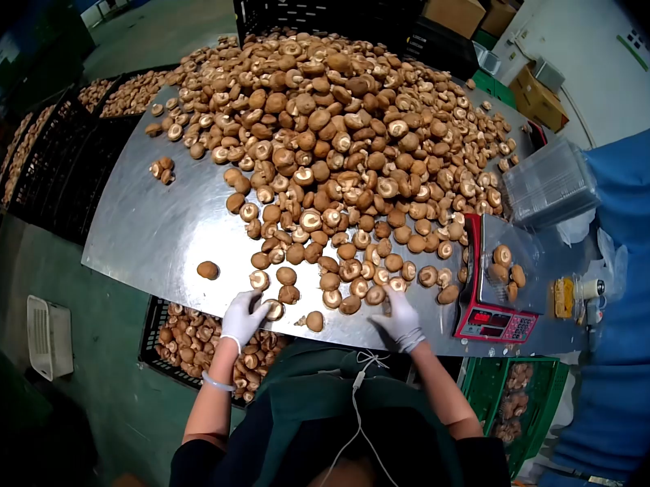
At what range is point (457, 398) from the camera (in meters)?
0.338

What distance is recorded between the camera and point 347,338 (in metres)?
0.527

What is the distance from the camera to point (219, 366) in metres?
0.375

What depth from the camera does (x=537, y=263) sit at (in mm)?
500

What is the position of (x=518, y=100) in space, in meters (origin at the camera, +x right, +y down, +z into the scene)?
(1.600, -1.189, 1.343)

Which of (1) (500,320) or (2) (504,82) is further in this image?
(2) (504,82)

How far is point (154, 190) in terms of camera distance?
577 millimetres

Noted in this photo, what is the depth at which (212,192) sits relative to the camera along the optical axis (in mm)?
593

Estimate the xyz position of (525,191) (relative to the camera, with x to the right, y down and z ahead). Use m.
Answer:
(0.591, -0.159, 0.553)

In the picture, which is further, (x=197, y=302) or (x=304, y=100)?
(x=197, y=302)

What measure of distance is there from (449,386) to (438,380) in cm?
2.7

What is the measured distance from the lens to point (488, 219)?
0.524 meters

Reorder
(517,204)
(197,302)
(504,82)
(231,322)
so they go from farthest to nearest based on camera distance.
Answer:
1. (504,82)
2. (517,204)
3. (197,302)
4. (231,322)

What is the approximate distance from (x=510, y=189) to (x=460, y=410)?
639mm

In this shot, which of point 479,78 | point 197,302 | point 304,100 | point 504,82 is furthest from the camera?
point 504,82

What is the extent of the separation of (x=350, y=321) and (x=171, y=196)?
0.564 metres

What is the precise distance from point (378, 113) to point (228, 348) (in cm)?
62.5

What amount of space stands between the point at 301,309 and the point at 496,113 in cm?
111.7

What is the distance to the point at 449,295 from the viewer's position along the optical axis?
20.89 inches

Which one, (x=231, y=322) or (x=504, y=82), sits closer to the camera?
(x=231, y=322)

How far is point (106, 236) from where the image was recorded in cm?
53.1

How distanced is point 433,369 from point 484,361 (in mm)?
537

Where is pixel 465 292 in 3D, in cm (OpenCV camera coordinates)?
(35.1, 12.1, 54.6)
